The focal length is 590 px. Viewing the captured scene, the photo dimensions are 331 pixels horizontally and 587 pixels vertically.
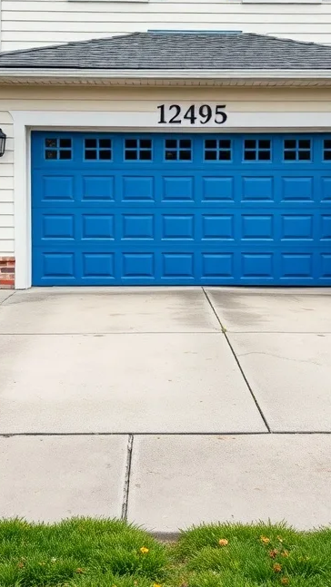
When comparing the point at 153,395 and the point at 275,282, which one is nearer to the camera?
the point at 153,395

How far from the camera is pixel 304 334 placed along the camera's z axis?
6.17 meters

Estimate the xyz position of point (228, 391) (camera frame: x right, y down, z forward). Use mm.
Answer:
(481, 737, 4547)

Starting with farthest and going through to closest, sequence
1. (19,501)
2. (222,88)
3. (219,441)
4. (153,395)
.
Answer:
(222,88), (153,395), (219,441), (19,501)

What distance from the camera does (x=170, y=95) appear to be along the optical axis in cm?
849

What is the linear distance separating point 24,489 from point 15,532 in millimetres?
475

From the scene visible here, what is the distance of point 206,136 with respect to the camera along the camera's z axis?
8769 mm

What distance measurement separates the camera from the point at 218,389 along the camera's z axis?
458 cm

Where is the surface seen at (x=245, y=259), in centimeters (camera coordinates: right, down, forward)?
(123, -52, 897)

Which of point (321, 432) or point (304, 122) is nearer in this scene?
point (321, 432)

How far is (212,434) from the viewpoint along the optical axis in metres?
3.83

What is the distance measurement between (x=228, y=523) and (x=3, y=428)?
1764 millimetres

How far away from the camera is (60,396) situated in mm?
4495

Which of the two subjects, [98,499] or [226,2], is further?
[226,2]

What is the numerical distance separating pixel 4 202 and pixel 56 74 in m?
2.02

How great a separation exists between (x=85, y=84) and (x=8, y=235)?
2475 millimetres

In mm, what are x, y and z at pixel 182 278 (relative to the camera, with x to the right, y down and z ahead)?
(261, -244, 9082)

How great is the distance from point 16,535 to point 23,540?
0.06 m

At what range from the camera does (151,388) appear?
462 cm

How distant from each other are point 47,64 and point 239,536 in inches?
281

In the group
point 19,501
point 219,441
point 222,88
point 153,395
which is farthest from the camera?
point 222,88

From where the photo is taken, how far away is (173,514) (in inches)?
115

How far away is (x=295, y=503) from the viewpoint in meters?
2.99
